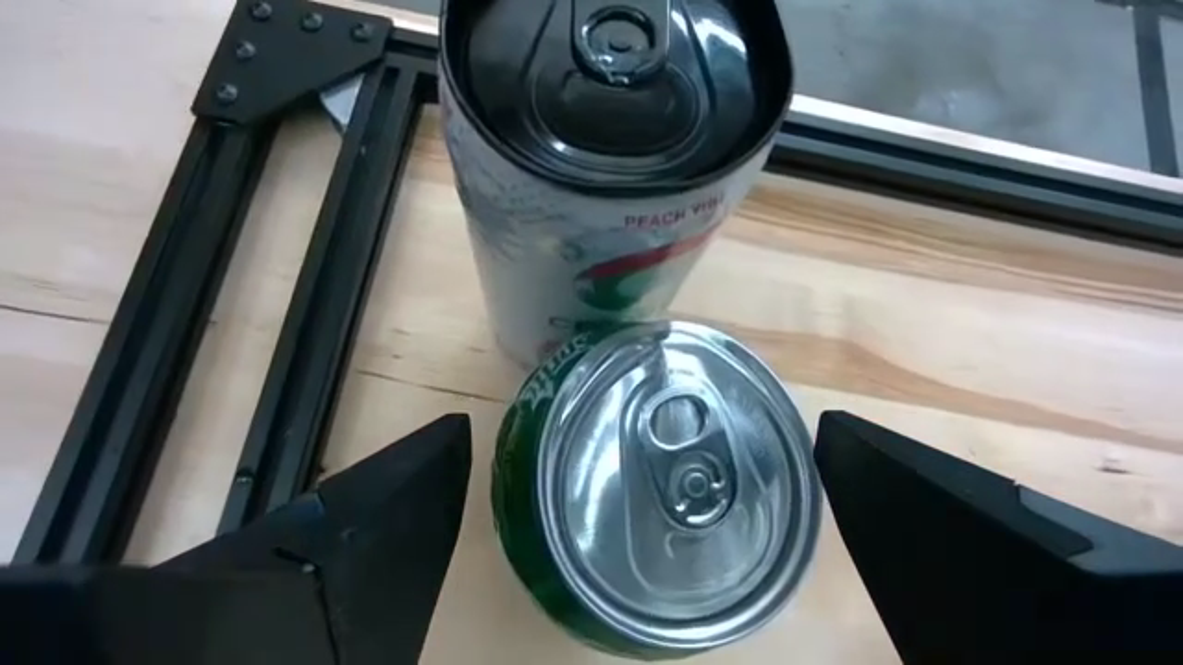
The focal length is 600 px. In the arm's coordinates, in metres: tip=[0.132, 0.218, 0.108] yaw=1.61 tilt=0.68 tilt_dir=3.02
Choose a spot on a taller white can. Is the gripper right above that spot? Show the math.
Taller white can: at (610, 128)
Where the gripper would land: (637, 450)
Gap right in the image ≈ -0.011 m
Gap up in the image ≈ 0.043 m
Image right, in the arm's axes = (cos(yaw), sin(yaw)) = (cos(1.61), sin(1.61)) = (-0.039, 0.999)
Image up, in the arm's axes = (-sin(yaw), cos(yaw)) = (-0.999, -0.039)
Move = gap right × image right + gap up × image up = -0.011 × (-0.039, 0.999) + 0.043 × (-0.999, -0.039) = (-0.043, -0.013) m
New position = tip + move = (0.132, 0.218) + (-0.043, -0.013) = (0.089, 0.205) m
Length of the move = √((-0.043)² + (-0.013)²) = 0.045 m
Lined up (within 0.02 m)? 0.045 ≥ 0.02, so no
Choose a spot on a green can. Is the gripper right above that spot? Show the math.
Green can: at (675, 484)
Where the gripper would land: (637, 450)
Gap right in the image ≈ 0.007 m
Gap up in the image ≈ -0.006 m
Image right, in the arm's axes = (cos(yaw), sin(yaw)) = (cos(1.61), sin(1.61)) = (-0.039, 0.999)
Image up, in the arm's axes = (-sin(yaw), cos(yaw)) = (-0.999, -0.039)
Move = gap right × image right + gap up × image up = 0.007 × (-0.039, 0.999) + (-0.006) × (-0.999, -0.039) = (0.006, 0.007) m
New position = tip + move = (0.132, 0.218) + (0.006, 0.007) = (0.138, 0.225) m
Length of the move = √(0.006² + 0.007²) = 0.009 m
Lined up (within 0.02 m)? 0.009 < 0.02, so yes
